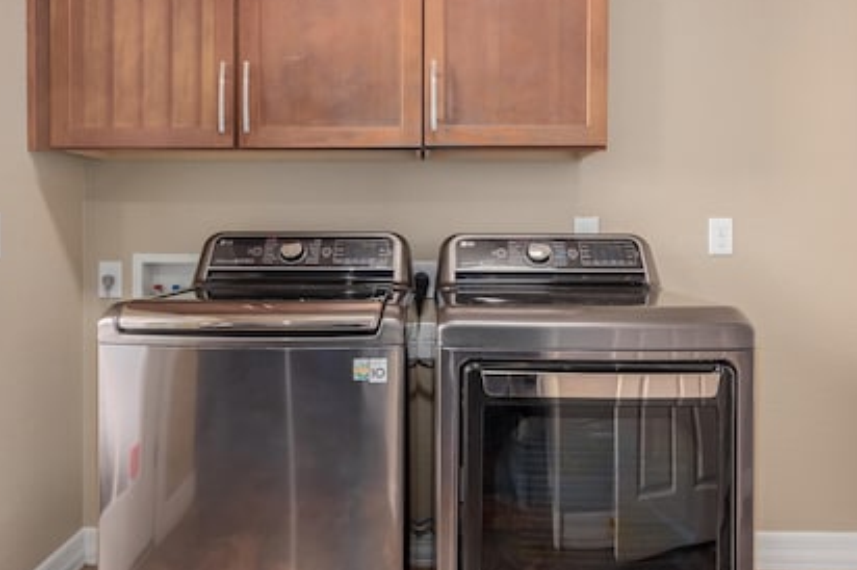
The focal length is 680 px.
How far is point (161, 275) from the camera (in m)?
2.293
